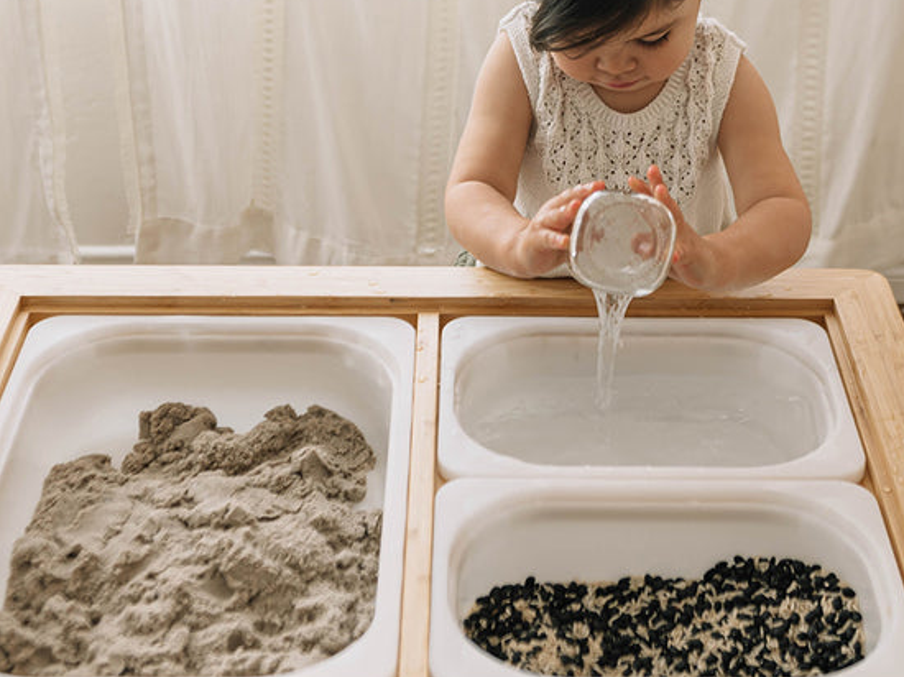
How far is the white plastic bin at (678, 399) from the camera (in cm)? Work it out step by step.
Edge pixels: (439, 396), (847, 401)
True span ≈ 37.6 cm
Span in pixels = √((847 - 439)² + (401 - 396)²) = 408 px
Focal length ≈ 1340 px
Distance from the camera = focal length · true span / span in pixels = 1340 · 37.6 / 408 = 123.5 cm
